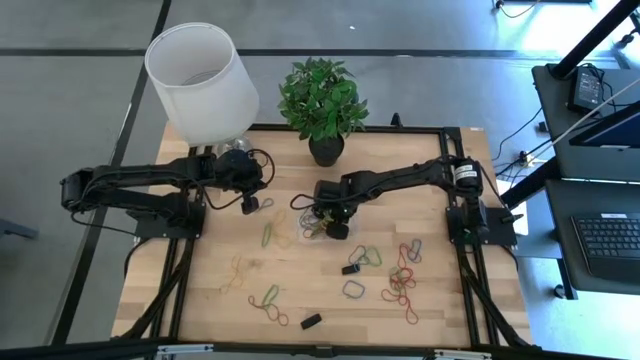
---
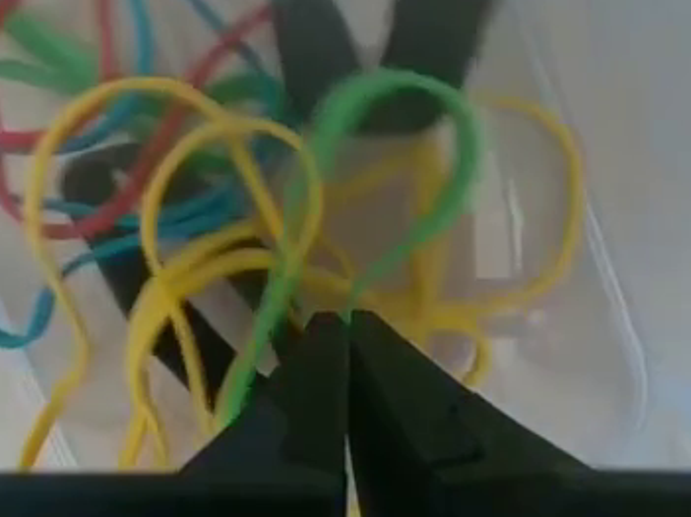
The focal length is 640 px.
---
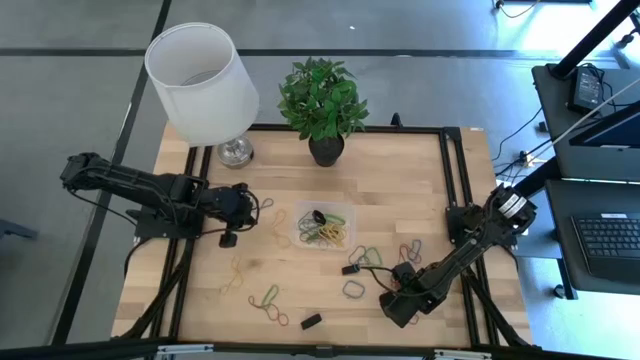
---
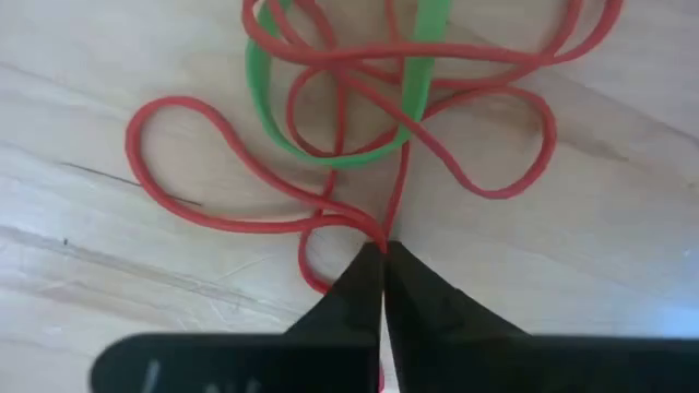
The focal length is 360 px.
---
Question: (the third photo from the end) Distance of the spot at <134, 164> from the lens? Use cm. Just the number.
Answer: 11.6

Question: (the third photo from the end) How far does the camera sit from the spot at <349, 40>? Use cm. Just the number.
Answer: 11.4

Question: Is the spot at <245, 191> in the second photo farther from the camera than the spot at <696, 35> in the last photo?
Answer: yes

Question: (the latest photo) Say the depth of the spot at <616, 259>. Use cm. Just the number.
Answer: 10.3

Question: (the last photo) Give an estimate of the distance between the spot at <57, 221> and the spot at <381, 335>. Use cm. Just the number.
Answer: 9.6

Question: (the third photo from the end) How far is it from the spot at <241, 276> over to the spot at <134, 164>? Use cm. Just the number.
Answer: 2.9

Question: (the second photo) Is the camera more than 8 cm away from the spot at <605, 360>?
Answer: yes

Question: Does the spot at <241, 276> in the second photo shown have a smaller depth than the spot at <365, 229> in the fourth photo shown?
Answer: no

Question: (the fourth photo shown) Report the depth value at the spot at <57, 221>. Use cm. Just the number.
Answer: 8.9

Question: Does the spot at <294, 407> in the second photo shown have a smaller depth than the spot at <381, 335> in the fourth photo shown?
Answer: yes

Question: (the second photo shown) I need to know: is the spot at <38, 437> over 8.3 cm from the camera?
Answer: yes

